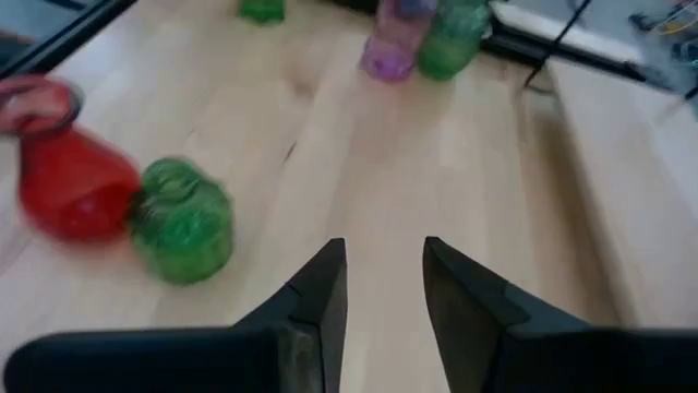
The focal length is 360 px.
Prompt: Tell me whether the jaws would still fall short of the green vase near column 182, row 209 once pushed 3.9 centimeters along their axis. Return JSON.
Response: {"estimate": true}

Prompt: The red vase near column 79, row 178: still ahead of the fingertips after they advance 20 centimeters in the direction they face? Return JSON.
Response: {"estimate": false}

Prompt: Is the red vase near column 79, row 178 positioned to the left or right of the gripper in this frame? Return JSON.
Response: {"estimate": "left"}

